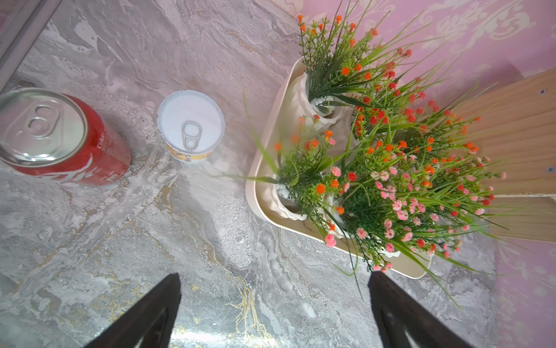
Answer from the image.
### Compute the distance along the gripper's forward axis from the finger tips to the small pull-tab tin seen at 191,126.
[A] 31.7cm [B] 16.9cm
B

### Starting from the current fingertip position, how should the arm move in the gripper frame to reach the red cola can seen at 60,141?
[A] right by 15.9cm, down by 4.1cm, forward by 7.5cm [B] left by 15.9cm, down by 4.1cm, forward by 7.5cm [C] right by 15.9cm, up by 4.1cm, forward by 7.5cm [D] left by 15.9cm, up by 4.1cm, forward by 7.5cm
D

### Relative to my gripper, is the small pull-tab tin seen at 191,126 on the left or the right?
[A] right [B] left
B

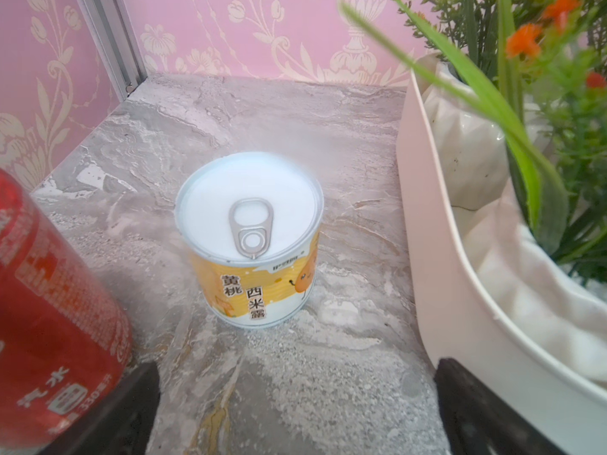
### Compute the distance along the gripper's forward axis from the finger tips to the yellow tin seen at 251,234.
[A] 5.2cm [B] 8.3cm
A

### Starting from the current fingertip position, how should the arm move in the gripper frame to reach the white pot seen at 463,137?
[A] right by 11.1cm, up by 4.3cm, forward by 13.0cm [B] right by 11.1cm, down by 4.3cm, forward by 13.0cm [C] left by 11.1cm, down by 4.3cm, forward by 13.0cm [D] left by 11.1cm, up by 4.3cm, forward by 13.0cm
A

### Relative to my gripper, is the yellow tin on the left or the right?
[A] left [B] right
A

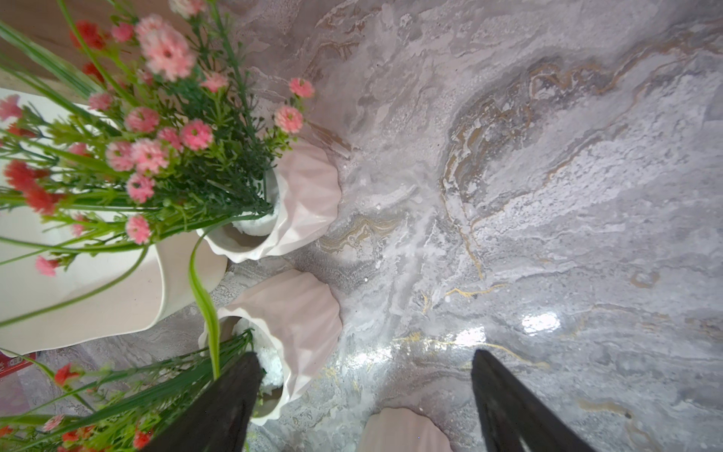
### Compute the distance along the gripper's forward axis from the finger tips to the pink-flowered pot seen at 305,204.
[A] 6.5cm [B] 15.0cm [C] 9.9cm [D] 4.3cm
C

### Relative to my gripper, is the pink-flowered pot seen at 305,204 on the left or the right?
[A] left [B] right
A

